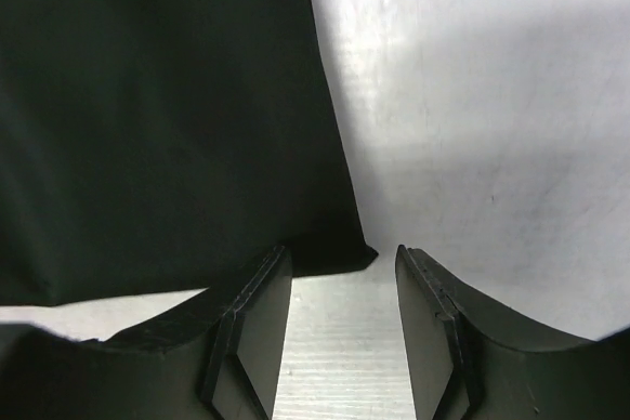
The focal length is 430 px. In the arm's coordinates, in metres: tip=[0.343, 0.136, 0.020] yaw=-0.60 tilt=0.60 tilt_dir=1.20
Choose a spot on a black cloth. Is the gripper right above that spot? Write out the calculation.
Black cloth: at (171, 144)
Going straight down, the gripper lands at: (343, 232)
Offset right in the image ≈ -0.067 m
Offset up in the image ≈ 0.033 m
Image right, in the arm's axes = (cos(yaw), sin(yaw)) = (cos(-0.60), sin(-0.60)) = (0.825, -0.565)
Image up, in the arm's axes = (-sin(yaw), cos(yaw)) = (0.565, 0.825)
Move = offset right × image right + offset up × image up = -0.067 × (0.825, -0.565) + 0.033 × (0.565, 0.825) = (-0.037, 0.065) m
New position = tip + move = (0.343, 0.136) + (-0.037, 0.065) = (0.306, 0.201) m
Distance to move = √((-0.037)² + 0.065²) = 0.075 m
Lined up (within 0.02 m)? 0.075 ≥ 0.02, so no
